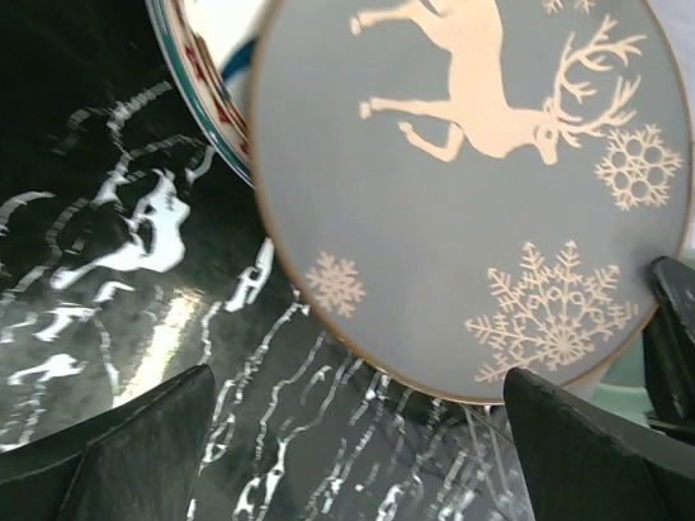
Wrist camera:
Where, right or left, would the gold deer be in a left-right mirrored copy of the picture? Left
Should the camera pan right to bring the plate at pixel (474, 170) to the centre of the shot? Yes
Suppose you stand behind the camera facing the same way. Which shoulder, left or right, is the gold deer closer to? Right
